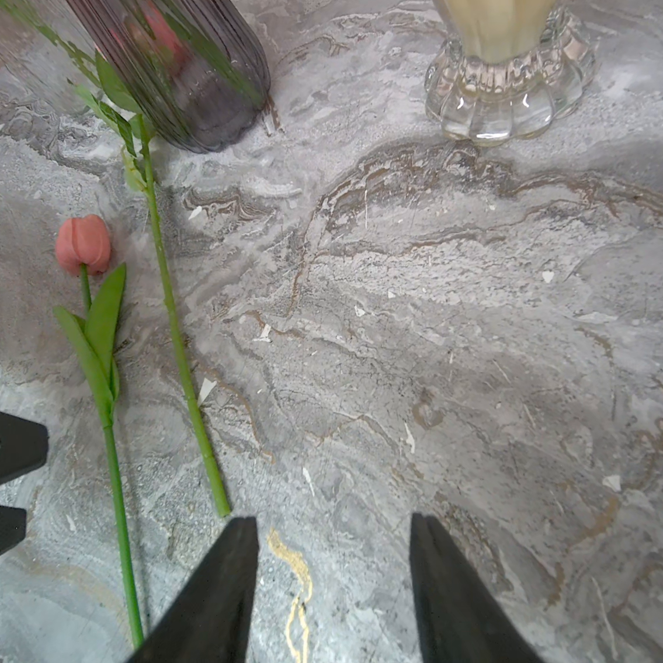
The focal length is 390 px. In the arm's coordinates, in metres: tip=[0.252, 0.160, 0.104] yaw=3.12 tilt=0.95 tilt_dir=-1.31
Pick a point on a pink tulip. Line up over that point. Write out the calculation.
Pink tulip: at (82, 246)
Where the gripper would land: (414, 522)
Offset right in the image: about -0.229 m
Offset up in the image: about 0.167 m
Image right, in the arm's axes = (cos(yaw), sin(yaw)) = (cos(3.12), sin(3.12)) = (-1.000, 0.022)
Image up, in the arm's axes = (-sin(yaw), cos(yaw)) = (-0.022, -1.000)
Move = offset right * image right + offset up * image up = -0.229 * (-1.000, 0.022) + 0.167 * (-0.022, -1.000) = (0.225, -0.172) m
New position = tip + move = (0.252, 0.160) + (0.225, -0.172) = (0.477, -0.012) m
Distance to move = sqrt(0.225^2 + (-0.172)^2) = 0.283 m
Lined up before moving (within 0.02 m)? 0.283 >= 0.02, so no
